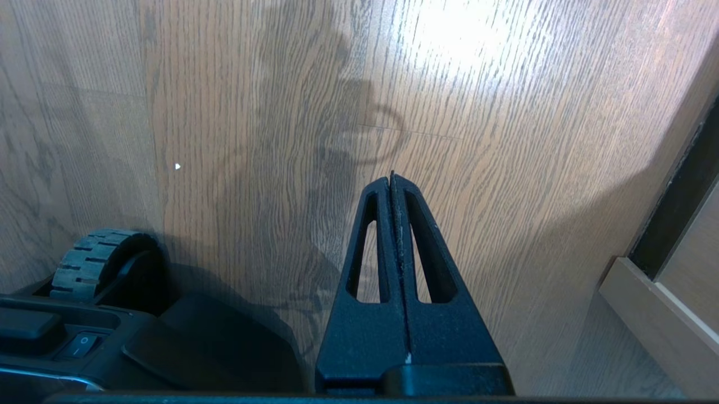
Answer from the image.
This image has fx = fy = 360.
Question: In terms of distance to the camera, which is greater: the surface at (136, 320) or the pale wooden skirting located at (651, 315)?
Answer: It's the pale wooden skirting located at (651, 315).

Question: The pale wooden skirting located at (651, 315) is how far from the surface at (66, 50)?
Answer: My estimate is 730 millimeters.

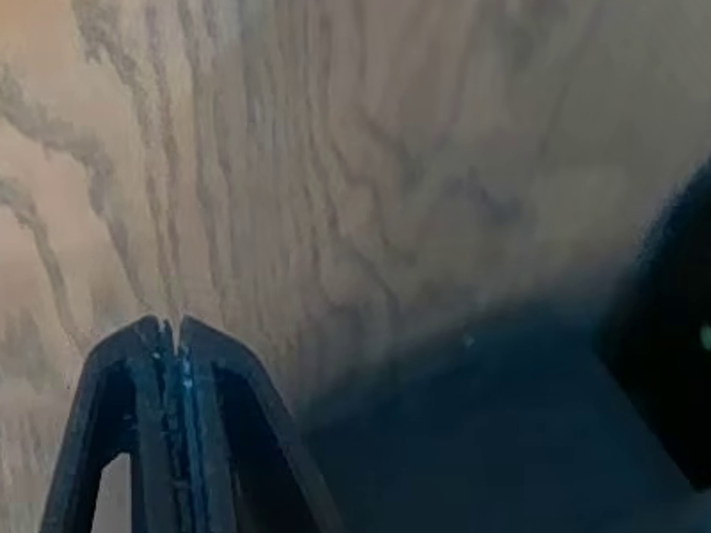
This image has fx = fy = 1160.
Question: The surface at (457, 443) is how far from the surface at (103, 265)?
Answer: My estimate is 171 millimeters.

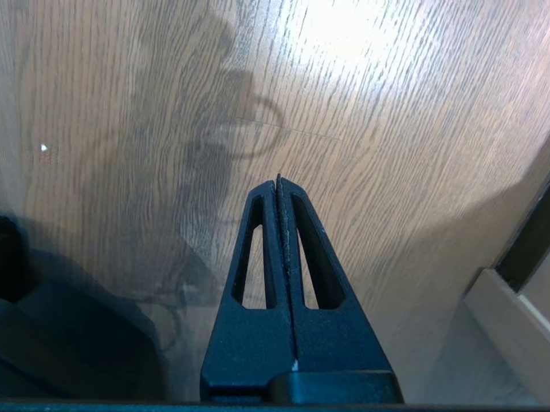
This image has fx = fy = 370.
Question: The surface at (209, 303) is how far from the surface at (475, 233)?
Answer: My estimate is 369 millimeters.

